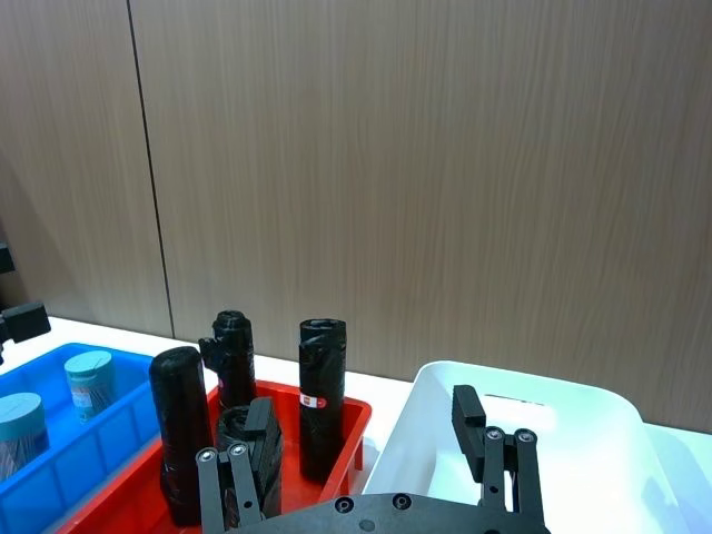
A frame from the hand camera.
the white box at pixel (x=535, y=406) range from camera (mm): 439
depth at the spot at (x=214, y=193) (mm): 639
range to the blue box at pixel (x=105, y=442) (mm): 441
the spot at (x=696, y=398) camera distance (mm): 520
